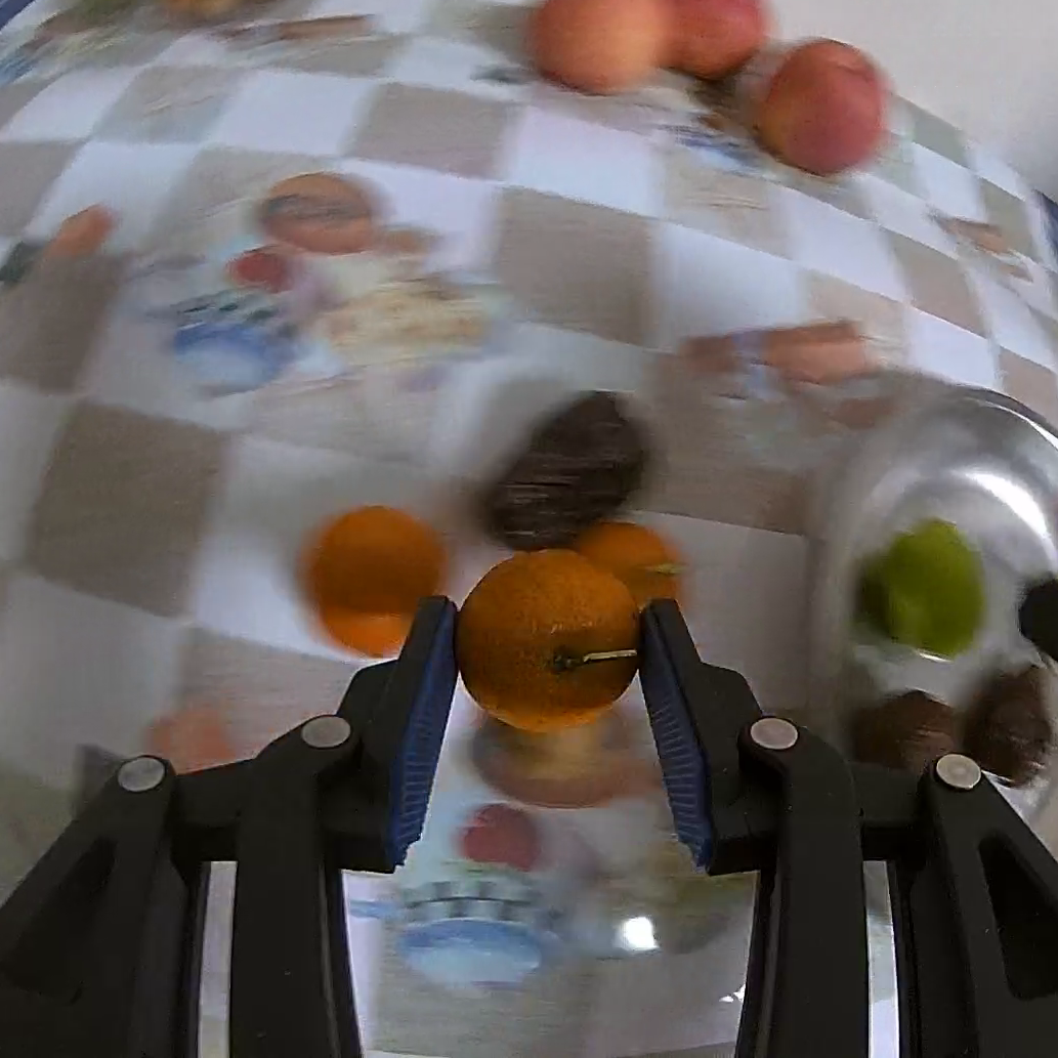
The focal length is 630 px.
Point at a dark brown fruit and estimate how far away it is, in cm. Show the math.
Pixel: (567, 485)
Edge pixels: (502, 545), (632, 415)
Apparent span = √((632 - 502)² + (545 - 415)²) = 184 px
Real span ≈ 5.3 cm
Distance from the camera = focal length · real span / apparent span = 630 · 5.3 / 184 = 18.1 cm
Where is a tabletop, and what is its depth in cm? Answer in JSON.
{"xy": [122, 465], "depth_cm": 16.9}
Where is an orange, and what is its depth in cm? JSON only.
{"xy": [544, 639], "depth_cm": 10.9}
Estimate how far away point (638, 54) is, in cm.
26.0
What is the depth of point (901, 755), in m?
0.162
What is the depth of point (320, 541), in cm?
15.0
